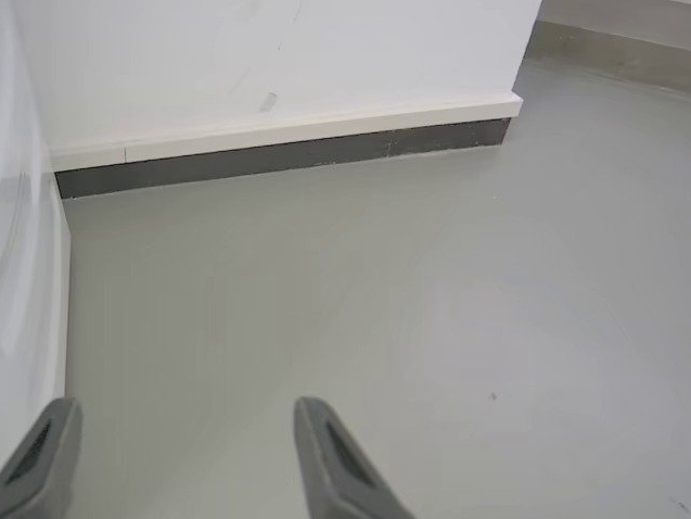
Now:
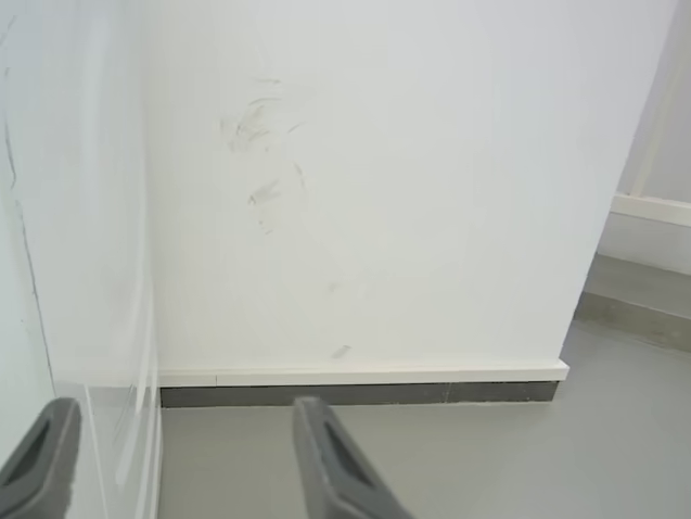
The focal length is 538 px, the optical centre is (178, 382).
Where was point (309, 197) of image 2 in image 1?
out of view
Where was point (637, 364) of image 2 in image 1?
[593, 99]
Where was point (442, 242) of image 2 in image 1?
out of view
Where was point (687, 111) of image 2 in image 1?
out of view
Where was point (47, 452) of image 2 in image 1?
on the gripper
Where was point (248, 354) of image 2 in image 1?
[158, 117]
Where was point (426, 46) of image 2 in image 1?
out of view
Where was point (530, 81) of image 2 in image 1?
out of view
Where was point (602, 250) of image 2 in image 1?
out of view
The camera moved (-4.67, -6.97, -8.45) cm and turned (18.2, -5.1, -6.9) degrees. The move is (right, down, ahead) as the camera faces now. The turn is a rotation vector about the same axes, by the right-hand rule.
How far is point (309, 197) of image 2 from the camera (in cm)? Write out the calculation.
In image 1: out of view, so can't triangulate
Depth ≈ 78.7 cm
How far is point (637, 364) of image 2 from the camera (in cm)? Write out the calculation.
In image 1: (593, 99)
Lens distortion: too large to triangulate
Depth ≈ 102.8 cm
